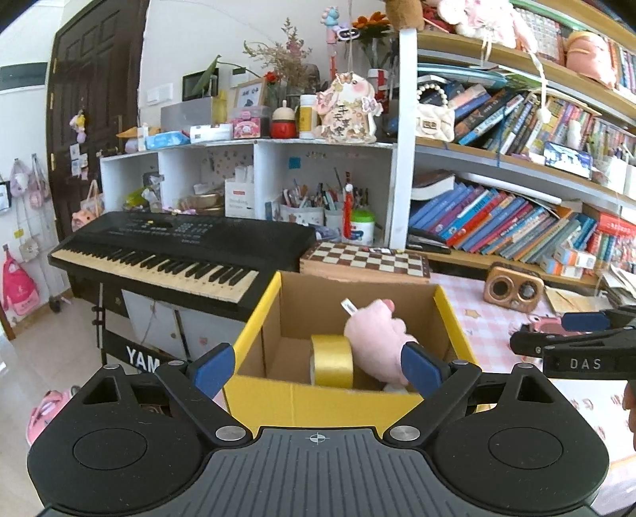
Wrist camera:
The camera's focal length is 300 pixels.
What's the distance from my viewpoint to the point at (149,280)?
59.9 cm
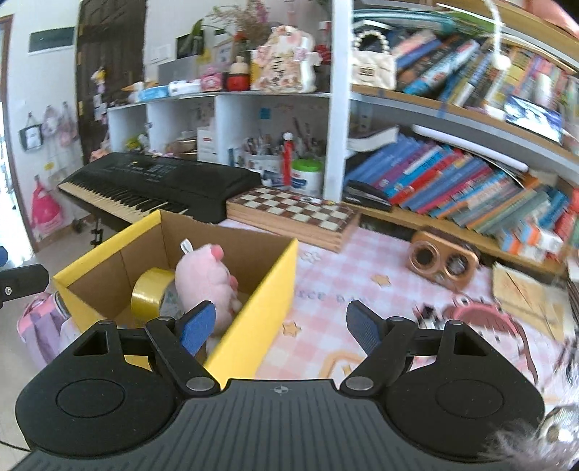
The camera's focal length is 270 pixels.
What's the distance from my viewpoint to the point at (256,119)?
93.3 cm
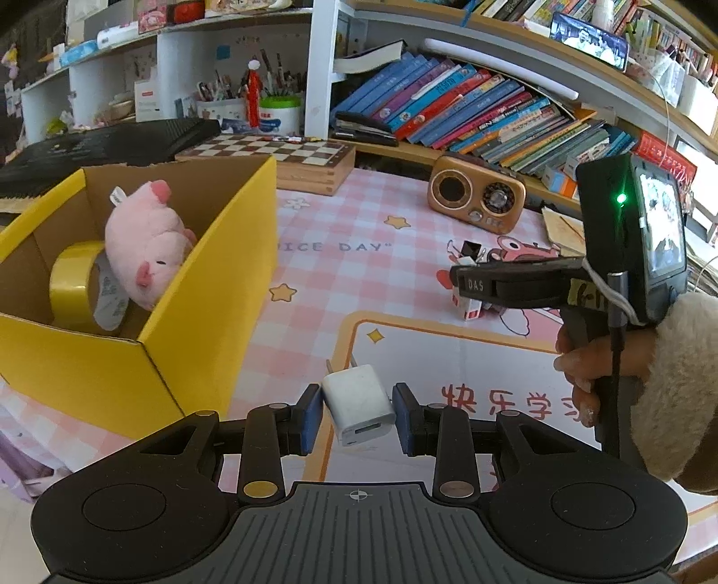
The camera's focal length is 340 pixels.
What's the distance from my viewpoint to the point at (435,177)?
42.6 cm
